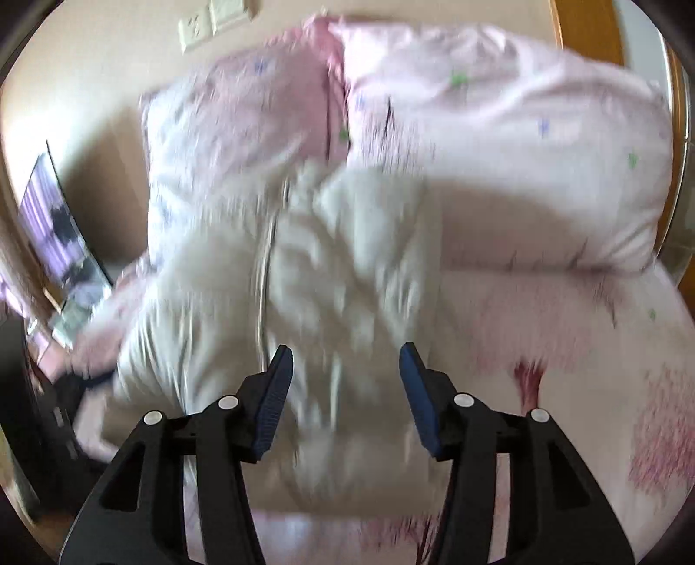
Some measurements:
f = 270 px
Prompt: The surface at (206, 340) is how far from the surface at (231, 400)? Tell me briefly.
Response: My estimate is 3.2 in.

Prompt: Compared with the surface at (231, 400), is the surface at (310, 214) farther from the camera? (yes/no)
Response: yes

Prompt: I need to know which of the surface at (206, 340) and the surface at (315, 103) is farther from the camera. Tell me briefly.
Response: The surface at (315, 103) is farther.

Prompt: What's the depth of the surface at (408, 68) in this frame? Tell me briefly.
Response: 9.0 in, roughly.

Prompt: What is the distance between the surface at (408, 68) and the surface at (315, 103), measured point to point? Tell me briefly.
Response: 6.1 in or so.

